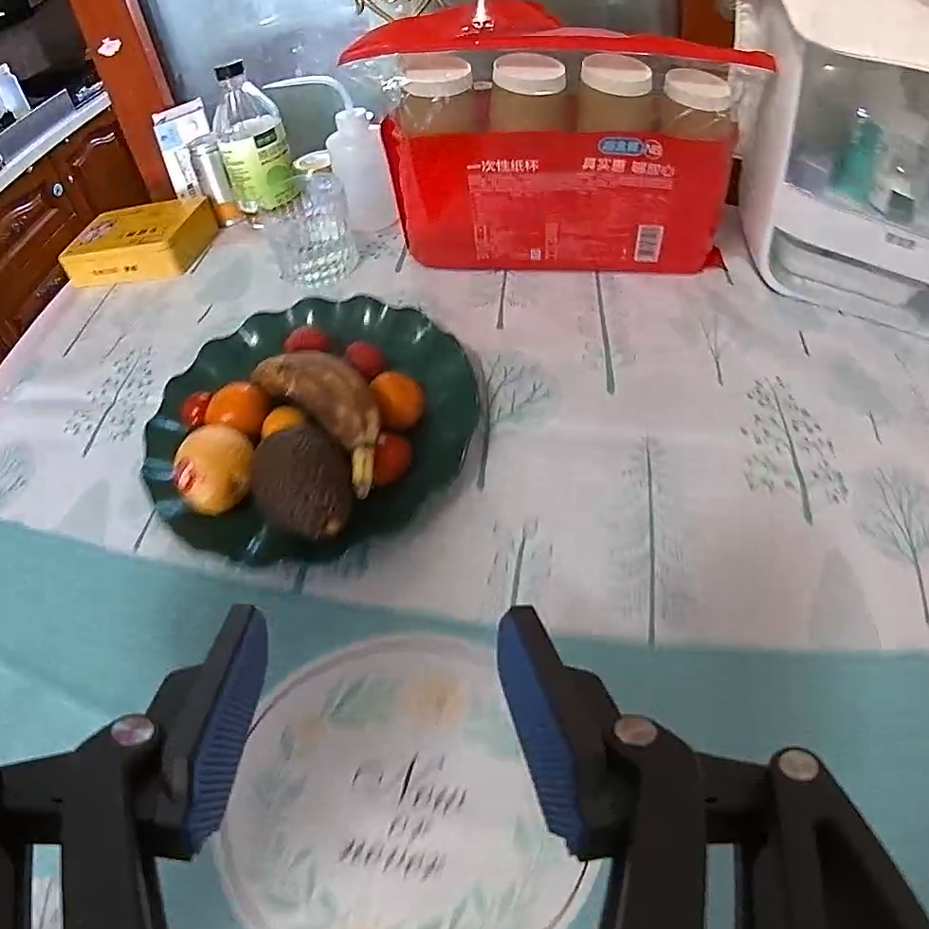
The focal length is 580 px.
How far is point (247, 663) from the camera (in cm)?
10.5
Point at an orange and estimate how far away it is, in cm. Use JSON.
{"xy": [397, 394], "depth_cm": 37.4}
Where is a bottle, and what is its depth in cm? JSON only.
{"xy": [355, 151], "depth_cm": 50.3}
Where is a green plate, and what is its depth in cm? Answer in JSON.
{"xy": [413, 343], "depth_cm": 42.7}
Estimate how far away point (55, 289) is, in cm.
141.5
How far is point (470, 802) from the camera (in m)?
0.253
